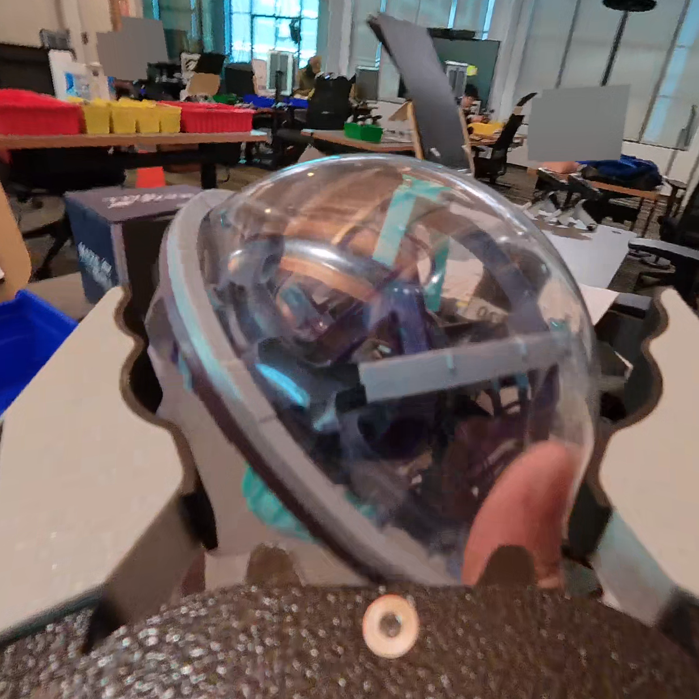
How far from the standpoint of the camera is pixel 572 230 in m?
1.46

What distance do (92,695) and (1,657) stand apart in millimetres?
15

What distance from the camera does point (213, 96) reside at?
15.667 feet

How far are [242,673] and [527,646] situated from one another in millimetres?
30

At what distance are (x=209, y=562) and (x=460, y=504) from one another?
28.1 cm

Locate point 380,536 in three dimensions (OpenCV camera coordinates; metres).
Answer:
(0.009, 0.043, 0.110)

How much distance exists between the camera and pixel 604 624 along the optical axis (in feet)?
0.17

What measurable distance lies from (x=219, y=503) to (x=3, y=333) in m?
0.46

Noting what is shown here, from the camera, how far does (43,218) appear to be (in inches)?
110.32

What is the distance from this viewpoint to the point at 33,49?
7.906 ft

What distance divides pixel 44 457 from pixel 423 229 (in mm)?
111

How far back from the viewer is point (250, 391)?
0.11 m

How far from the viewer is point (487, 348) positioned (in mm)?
124

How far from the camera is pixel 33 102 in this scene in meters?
1.65

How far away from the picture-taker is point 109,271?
0.61m

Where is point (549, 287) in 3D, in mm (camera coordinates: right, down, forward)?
(65, -20, 138)

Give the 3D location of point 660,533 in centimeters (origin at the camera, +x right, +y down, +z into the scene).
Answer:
(4.4, 2.5, 6.1)
